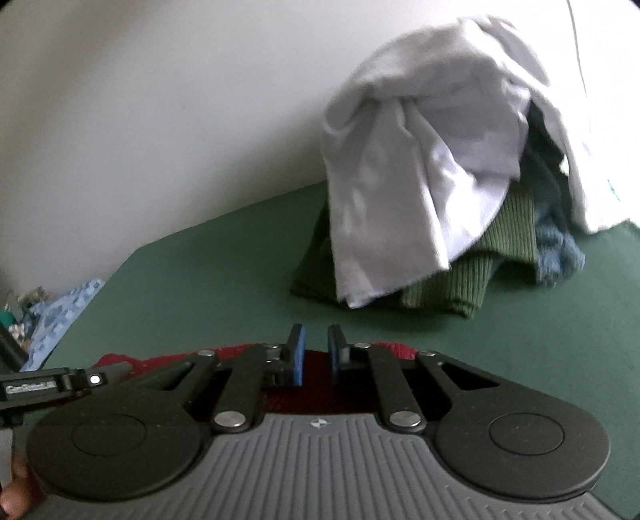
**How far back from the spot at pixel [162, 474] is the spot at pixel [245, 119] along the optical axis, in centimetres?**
43.3 centimetres.

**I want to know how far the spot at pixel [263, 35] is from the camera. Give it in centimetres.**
38.4 centimetres.

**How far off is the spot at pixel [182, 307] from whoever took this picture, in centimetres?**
30.8 centimetres.

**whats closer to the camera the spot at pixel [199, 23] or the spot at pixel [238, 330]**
The spot at pixel [238, 330].

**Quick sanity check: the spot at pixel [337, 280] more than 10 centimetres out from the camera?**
Yes.

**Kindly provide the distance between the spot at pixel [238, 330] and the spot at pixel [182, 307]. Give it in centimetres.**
10.7 centimetres.

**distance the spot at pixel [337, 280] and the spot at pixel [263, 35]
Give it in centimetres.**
43.4 centimetres.

